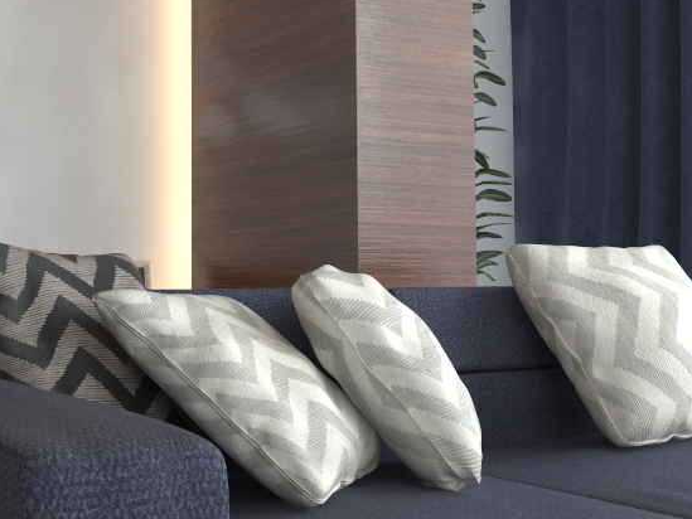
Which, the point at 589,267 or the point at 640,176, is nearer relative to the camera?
the point at 589,267

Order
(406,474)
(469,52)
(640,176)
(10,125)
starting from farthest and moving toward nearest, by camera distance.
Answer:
(640,176) → (10,125) → (469,52) → (406,474)

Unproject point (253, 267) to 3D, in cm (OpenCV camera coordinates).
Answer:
(-31, 3, 374)

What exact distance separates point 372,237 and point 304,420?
70.9 inches

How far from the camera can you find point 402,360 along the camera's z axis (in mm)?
1667

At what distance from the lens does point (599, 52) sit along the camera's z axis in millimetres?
4689

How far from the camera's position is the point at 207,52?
4015mm

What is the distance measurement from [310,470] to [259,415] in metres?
0.10

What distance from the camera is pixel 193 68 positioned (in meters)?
4.10

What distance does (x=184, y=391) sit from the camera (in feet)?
4.87

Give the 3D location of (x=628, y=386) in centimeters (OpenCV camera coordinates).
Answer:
(50, 23, 207)

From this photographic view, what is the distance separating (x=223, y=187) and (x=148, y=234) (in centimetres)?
42

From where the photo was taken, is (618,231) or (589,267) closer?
(589,267)

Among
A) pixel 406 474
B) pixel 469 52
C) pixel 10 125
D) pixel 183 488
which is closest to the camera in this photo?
pixel 183 488

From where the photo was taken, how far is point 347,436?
1.58 m

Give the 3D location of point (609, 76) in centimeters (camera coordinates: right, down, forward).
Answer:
(106, -74, 459)

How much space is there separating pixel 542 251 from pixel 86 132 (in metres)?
2.24

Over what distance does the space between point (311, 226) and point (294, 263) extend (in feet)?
0.51

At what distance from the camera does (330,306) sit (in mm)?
1656

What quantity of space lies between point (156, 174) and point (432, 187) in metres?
1.23

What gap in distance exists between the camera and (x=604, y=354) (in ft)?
6.92

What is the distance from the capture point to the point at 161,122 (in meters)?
4.18

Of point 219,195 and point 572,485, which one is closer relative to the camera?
point 572,485
